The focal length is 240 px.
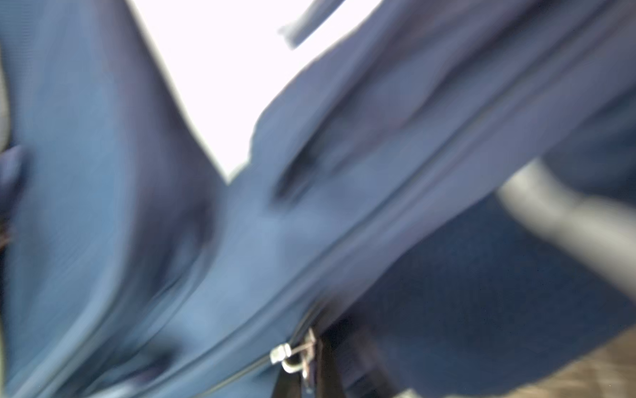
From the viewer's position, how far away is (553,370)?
91 millimetres

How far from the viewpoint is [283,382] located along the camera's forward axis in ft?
0.223

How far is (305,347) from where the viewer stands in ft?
0.284

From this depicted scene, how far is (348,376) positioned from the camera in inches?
4.20

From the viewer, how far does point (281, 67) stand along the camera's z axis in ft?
0.216

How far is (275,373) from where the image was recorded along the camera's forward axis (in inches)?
4.33
